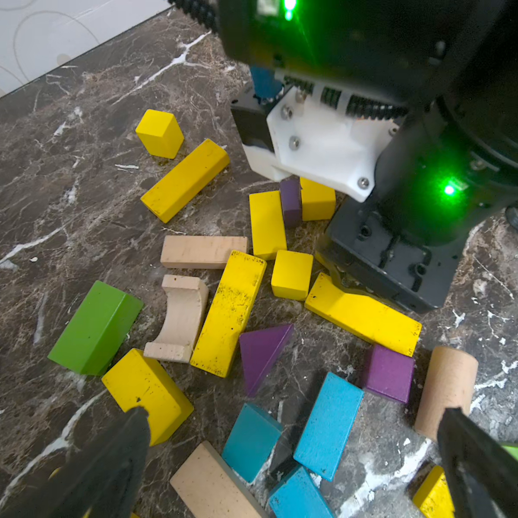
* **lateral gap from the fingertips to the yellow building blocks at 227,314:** 2.0 inches left.
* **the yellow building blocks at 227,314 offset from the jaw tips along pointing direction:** 4.8 inches.
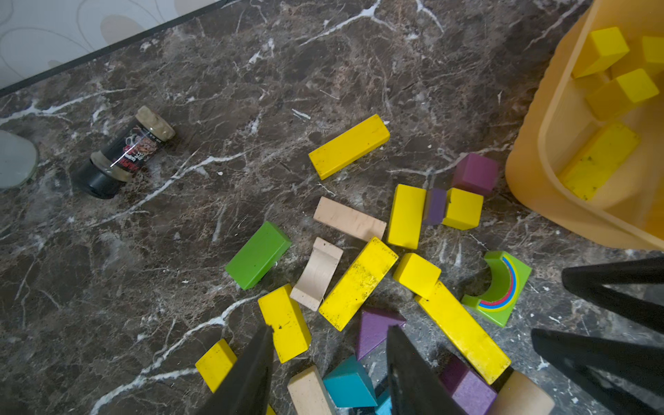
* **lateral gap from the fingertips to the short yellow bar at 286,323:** 1.6 inches left.
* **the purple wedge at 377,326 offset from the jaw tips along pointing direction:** 3.1 inches.
